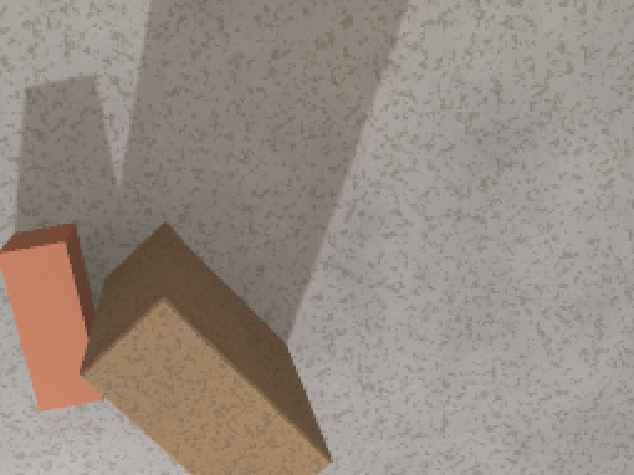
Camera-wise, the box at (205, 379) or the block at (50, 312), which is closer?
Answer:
The box
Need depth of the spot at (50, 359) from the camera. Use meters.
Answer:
~0.257 m
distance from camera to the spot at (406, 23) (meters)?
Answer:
~0.283 m
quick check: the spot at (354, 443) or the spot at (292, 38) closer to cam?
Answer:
The spot at (292, 38)
